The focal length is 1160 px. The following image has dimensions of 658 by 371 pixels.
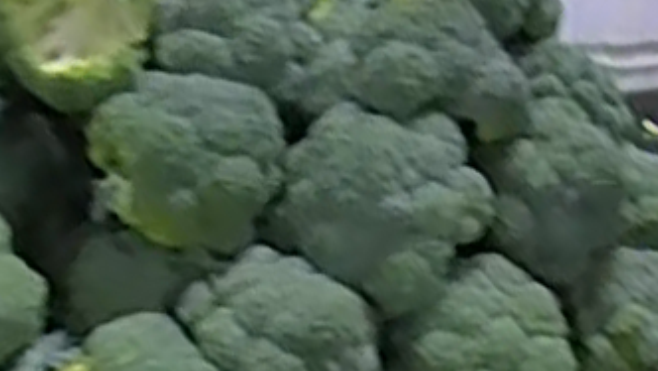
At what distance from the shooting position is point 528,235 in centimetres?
73.4

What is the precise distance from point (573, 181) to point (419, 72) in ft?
0.39

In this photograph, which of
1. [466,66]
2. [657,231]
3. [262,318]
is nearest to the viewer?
[262,318]

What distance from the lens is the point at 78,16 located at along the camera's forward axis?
0.72 m

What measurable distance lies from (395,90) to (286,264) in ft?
0.41

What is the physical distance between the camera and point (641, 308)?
749 mm

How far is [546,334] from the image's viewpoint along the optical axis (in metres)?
0.71

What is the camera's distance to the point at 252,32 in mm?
763

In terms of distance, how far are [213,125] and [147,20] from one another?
0.424 ft

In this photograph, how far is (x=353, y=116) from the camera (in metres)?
0.70

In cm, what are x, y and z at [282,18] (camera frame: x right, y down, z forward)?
(-3.1, -11.3, 79.0)

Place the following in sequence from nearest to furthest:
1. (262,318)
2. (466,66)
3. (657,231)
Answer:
(262,318) → (466,66) → (657,231)

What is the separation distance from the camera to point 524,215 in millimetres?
730

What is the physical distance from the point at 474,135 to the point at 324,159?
0.11 meters

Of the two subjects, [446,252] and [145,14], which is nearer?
[446,252]

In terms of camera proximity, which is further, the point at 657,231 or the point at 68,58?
the point at 657,231

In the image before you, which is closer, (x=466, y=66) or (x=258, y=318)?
(x=258, y=318)

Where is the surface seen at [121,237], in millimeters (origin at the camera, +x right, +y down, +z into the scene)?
(-126, 31, 724)

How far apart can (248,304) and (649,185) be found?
339mm

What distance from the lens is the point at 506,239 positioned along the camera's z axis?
735 mm

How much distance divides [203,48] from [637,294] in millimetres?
326

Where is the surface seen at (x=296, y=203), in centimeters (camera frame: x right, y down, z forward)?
(-1.9, 1.1, 69.3)

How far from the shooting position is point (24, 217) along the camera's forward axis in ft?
2.65
